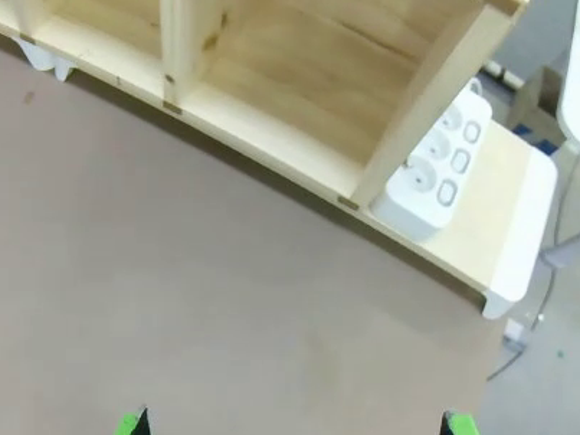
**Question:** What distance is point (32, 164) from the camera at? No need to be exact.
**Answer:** 50 centimeters

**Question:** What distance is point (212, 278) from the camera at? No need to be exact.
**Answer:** 49 centimeters

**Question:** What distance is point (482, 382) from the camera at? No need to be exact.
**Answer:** 51 centimeters

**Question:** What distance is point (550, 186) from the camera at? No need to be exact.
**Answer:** 55 centimeters

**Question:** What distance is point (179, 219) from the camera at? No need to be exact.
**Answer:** 51 centimeters

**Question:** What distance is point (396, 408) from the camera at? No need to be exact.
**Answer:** 48 centimeters

